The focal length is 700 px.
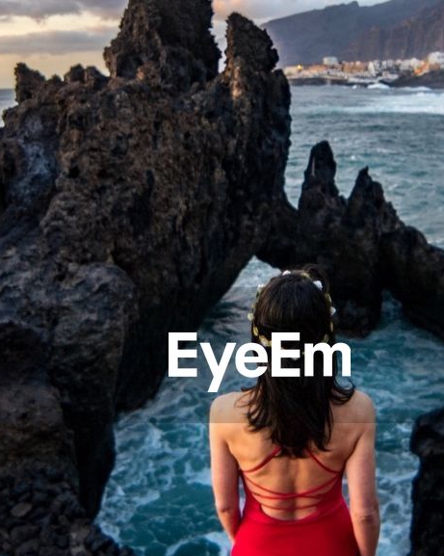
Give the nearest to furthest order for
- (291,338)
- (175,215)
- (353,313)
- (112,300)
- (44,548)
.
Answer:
(291,338)
(44,548)
(112,300)
(175,215)
(353,313)

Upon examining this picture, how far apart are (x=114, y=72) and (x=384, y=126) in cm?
5972

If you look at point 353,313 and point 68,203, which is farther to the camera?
point 353,313

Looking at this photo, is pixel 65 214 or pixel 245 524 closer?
pixel 245 524

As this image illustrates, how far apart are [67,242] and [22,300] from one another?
166 cm

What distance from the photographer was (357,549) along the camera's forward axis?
2870 mm

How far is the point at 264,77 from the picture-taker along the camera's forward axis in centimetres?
1822

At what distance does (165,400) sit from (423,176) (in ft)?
105

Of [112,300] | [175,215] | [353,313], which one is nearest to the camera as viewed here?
[112,300]

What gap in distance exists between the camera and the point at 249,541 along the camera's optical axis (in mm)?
2880

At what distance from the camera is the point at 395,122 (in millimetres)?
77222

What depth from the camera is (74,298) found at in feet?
35.9

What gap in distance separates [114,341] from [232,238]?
289 inches

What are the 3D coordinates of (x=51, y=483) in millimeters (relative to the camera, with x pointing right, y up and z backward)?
(-1899, -2300, -7795)

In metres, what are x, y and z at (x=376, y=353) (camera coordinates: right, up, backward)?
(4.06, -1.98, -18.14)

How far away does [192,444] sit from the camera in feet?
44.1

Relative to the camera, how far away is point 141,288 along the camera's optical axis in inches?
533

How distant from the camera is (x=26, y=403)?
8.07 m

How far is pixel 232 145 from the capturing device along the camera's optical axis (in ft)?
53.4

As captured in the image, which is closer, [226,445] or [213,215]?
[226,445]

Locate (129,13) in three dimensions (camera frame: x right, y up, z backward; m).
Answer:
(-2.27, 6.56, -18.67)

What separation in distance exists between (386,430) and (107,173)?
7.32m

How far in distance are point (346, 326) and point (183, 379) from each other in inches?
199
